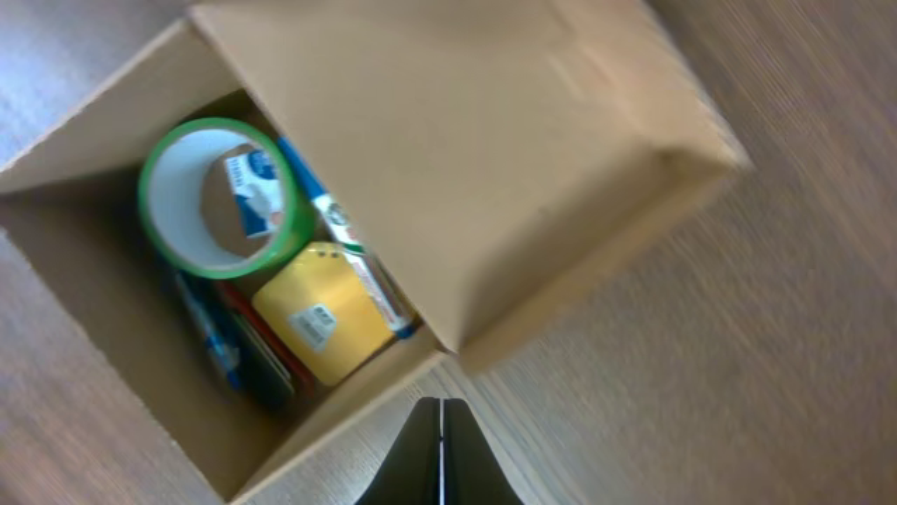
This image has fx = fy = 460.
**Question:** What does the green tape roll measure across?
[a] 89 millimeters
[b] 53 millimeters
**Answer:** [a] 89 millimeters

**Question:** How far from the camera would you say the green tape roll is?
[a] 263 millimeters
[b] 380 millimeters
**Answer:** [a] 263 millimeters

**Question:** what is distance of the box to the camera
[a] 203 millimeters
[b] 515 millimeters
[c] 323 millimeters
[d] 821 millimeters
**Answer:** [a] 203 millimeters

